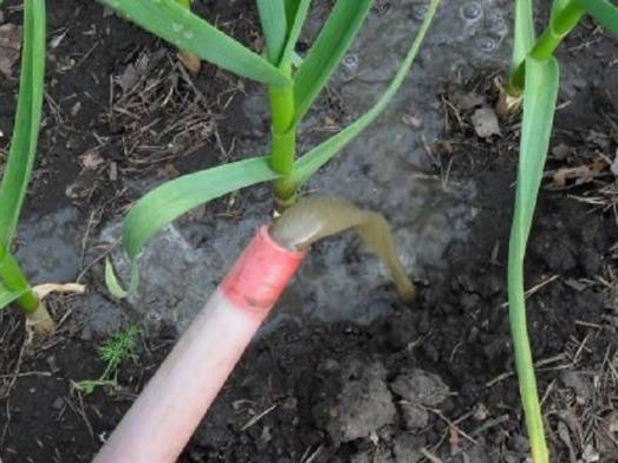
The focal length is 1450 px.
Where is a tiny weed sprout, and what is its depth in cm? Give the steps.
Position in the image: (114, 359)
Edges: (85, 393), (138, 328)
Size in the image = sqrt((138 - 85)**2 + (393 - 328)**2) = 84 px
Physical size ~ 6.1 cm
Depth = focal length * physical size / size in the image = 1450 * 6.1 / 84 = 105.3 cm
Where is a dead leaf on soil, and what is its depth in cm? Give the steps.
Position in the image: (578, 174)
Edges: (553, 181), (605, 165)
Size in the image = sqrt((605 - 553)**2 + (181 - 165)**2) = 54 px
Physical size ~ 3.9 cm
Depth = focal length * physical size / size in the image = 1450 * 3.9 / 54 = 104.7 cm
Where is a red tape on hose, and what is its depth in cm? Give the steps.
Position in the image: (261, 273)
Edges: (234, 302), (283, 247)
Size in the image = sqrt((283 - 234)**2 + (302 - 247)**2) = 74 px
Physical size ~ 4.6 cm
Depth = focal length * physical size / size in the image = 1450 * 4.6 / 74 = 90.1 cm
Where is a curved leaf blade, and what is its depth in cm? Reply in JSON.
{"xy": [519, 239], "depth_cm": 85.2}
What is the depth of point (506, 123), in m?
1.076
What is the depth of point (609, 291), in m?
1.019
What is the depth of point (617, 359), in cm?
100.2
